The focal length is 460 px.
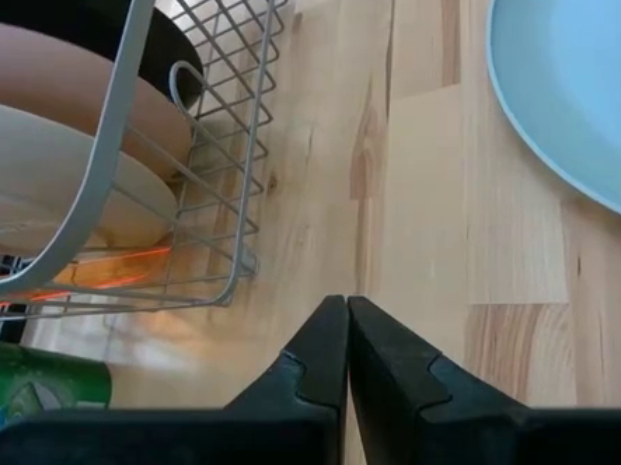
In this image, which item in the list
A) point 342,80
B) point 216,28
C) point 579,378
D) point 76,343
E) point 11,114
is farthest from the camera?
point 216,28

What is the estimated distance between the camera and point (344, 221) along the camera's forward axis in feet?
0.87

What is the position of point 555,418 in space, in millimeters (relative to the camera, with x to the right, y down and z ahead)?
(19, 14, 35)

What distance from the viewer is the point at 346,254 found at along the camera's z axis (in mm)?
257

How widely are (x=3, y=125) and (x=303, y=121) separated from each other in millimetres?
176

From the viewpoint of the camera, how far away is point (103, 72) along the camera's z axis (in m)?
0.23

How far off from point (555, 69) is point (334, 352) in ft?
0.72

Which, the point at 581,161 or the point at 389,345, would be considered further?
the point at 581,161

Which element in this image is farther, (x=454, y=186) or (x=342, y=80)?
(x=342, y=80)

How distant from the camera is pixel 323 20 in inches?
13.38

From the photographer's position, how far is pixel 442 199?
0.24 m

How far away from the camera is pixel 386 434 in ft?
0.24

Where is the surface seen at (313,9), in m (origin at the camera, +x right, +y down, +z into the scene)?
(0.002, -0.173, 0.351)

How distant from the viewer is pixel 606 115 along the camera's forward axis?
0.681ft

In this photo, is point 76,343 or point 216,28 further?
point 216,28

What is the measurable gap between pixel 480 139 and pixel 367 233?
0.08m

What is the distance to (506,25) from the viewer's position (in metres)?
0.25

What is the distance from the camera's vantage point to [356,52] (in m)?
0.31

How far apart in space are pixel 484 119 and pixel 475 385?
0.676 feet

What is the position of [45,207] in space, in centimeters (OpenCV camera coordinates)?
(-13.8, -1.3, 23.4)

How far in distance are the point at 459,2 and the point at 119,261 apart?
0.30 meters

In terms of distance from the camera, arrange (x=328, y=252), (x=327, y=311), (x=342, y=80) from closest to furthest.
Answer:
(x=327, y=311) → (x=328, y=252) → (x=342, y=80)

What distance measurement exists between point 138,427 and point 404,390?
0.133 ft
